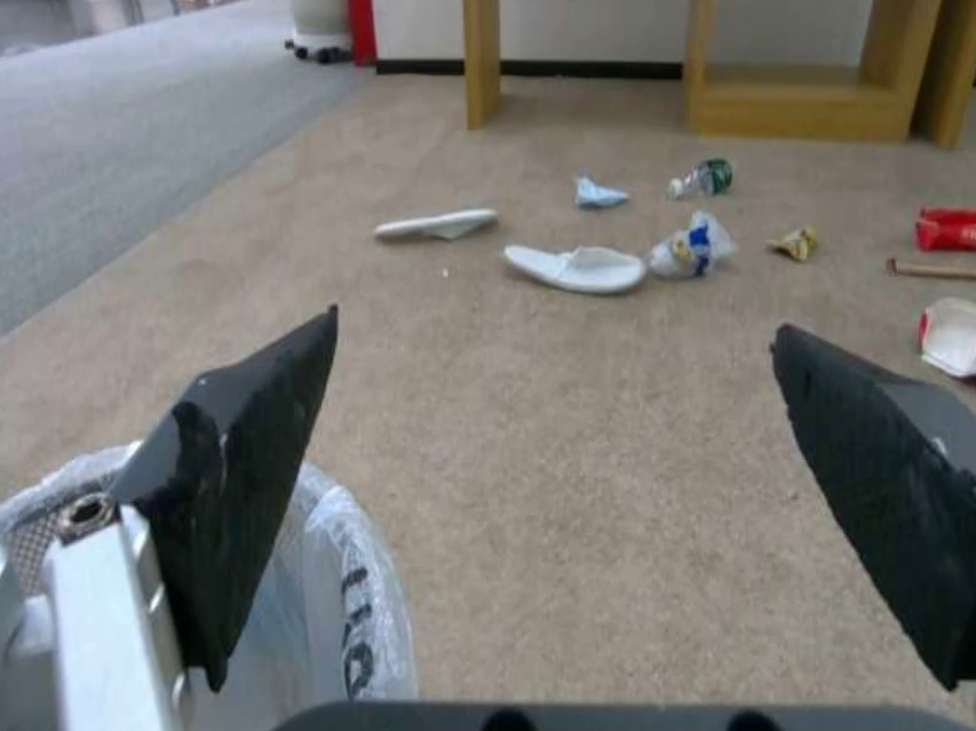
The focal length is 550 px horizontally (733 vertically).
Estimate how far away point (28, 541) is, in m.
0.272
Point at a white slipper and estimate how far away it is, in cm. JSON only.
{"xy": [595, 270], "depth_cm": 99.4}
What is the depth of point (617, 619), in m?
0.538
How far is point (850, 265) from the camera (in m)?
1.030
